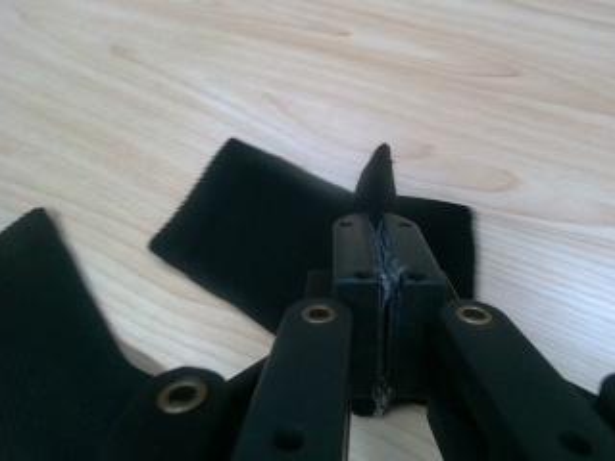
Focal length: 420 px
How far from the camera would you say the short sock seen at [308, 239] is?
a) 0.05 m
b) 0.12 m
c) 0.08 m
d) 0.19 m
d) 0.19 m
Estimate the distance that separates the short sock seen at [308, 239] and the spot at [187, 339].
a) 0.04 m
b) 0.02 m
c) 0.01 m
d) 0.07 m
d) 0.07 m
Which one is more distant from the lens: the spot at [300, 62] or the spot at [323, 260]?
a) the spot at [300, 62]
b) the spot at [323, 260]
a) the spot at [300, 62]
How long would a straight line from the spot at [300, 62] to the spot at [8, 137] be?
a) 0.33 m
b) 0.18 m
b) 0.18 m
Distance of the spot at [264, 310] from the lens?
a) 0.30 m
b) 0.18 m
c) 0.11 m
b) 0.18 m
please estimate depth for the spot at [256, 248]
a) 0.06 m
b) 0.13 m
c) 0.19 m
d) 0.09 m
c) 0.19 m
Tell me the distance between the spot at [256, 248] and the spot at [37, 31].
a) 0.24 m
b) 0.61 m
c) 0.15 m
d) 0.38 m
a) 0.24 m
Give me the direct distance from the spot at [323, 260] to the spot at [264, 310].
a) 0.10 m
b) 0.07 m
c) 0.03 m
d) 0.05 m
c) 0.03 m
